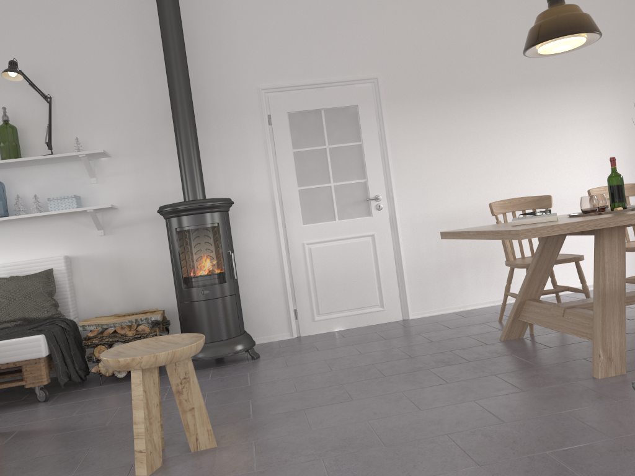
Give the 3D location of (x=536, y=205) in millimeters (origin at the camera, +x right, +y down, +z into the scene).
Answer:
(1622, -241, 4069)

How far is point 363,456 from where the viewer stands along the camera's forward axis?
6.82ft

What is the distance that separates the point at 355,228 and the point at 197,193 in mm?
1363

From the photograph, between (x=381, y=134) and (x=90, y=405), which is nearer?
(x=90, y=405)

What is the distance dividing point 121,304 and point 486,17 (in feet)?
12.8

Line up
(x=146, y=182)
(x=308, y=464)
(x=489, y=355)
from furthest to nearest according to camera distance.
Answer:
(x=146, y=182) > (x=489, y=355) > (x=308, y=464)

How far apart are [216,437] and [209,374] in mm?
1237

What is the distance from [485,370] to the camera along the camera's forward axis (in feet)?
9.65

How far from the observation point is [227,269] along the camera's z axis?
3.94 metres

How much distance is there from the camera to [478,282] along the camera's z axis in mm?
4765

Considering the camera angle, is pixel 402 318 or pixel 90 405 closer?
pixel 90 405

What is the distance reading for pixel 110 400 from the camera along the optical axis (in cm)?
337

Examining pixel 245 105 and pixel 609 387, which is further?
pixel 245 105

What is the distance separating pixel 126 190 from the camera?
435cm

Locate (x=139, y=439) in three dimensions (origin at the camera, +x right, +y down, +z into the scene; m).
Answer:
(-0.71, 0.80, 2.18)

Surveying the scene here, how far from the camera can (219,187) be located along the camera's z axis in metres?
4.45

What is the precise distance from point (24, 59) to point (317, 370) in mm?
3255

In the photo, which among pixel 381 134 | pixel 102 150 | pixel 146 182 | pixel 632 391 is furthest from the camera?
pixel 381 134

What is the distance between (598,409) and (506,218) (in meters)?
2.04

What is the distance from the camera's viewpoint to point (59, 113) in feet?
14.0

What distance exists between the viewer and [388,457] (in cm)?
204

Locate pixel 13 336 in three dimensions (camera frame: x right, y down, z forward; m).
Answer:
(-1.94, 0.63, 3.51)

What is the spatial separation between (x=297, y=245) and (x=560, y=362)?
2.26 m
